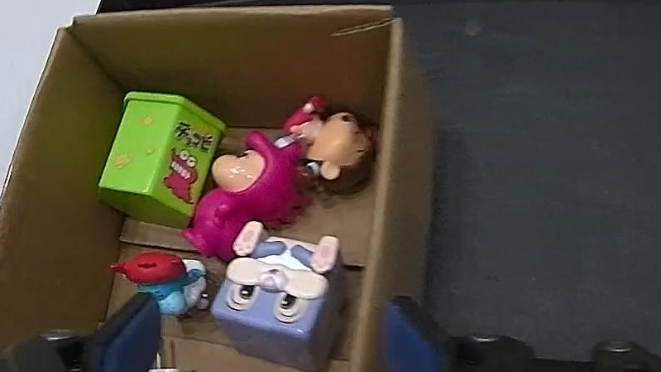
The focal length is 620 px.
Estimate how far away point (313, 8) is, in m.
0.232
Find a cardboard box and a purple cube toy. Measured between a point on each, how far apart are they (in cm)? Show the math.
Cardboard box: pixel (251, 65), depth ≈ 27.2 cm
Purple cube toy: pixel (278, 305), depth ≈ 23.9 cm
Difference across the image ≈ 10.0 cm
Depth difference = 27.2 − 23.9 = 3.3 cm
Total distance = √(difference across the image² + depth difference²) = √(10.0² + 3.3²) = 10.5 cm
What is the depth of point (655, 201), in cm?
25.3
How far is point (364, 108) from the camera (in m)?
0.281
